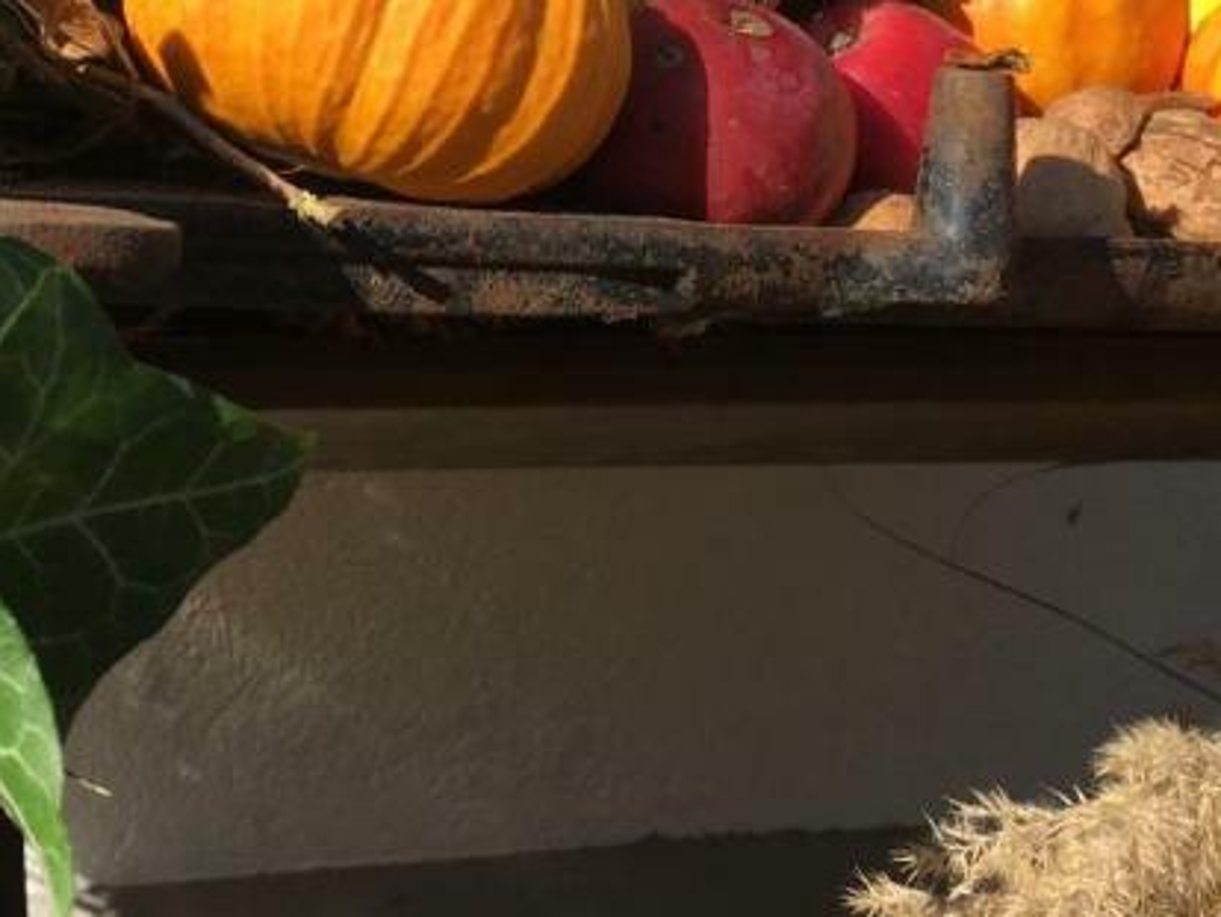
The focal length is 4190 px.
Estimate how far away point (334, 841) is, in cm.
136.2
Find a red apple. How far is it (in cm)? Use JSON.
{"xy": [724, 116], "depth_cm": 100.5}
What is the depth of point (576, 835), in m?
1.40
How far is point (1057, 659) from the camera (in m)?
1.48
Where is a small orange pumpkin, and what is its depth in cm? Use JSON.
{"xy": [378, 16], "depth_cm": 96.7}
